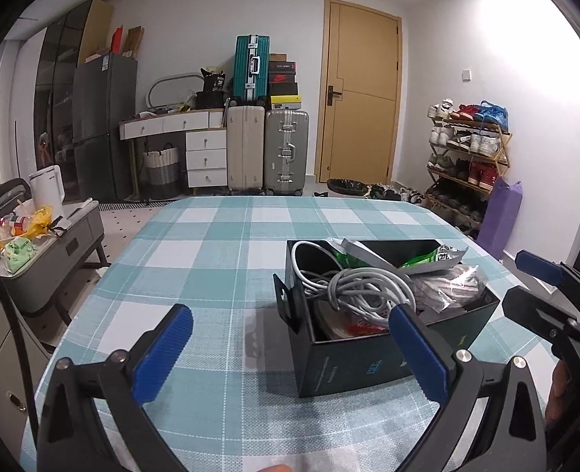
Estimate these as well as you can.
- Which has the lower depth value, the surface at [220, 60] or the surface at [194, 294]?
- The surface at [194, 294]
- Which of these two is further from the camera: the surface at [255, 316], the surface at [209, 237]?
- The surface at [209, 237]
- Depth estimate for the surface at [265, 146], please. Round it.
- 176 cm
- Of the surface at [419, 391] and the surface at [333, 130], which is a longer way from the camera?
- The surface at [333, 130]
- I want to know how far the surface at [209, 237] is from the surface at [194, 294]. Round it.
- 14 cm
